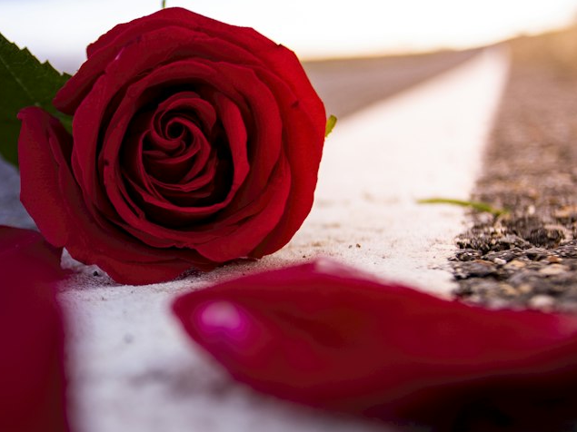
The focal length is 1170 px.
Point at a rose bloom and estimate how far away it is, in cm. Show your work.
Pixel: (174, 150)
Edges: (24, 201), (318, 98)
Size in the image = sqrt((318 - 24)^2 + (201 - 98)^2) = 312 px
True size: about 5.9 cm
Depth = focal length * true size / size in the image = 1170 * 5.9 / 312 = 22.1 cm
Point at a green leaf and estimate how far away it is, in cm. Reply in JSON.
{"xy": [8, 87], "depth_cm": 25.8}
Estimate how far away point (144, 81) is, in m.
0.216
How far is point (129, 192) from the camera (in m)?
0.223
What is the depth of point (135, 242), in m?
0.228
